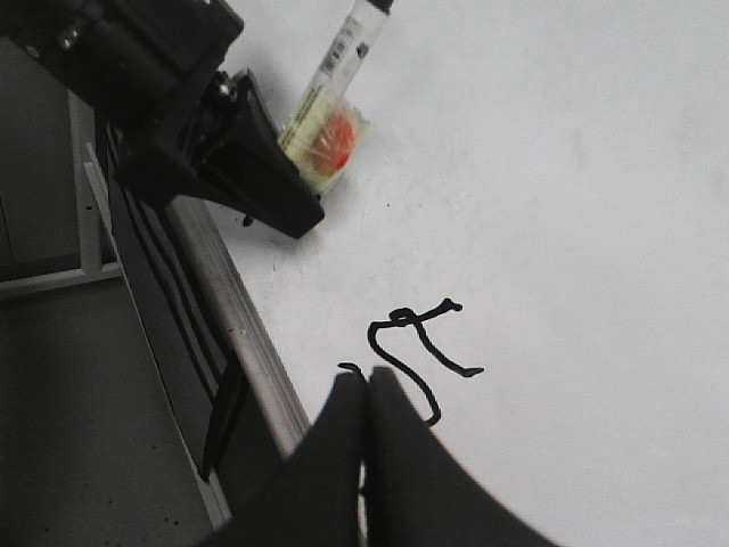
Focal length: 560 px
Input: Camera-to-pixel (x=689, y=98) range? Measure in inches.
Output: 10.0
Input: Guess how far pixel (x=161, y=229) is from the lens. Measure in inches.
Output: 21.4
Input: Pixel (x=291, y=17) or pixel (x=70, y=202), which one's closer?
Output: pixel (x=291, y=17)
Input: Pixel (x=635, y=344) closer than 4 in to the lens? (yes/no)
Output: no
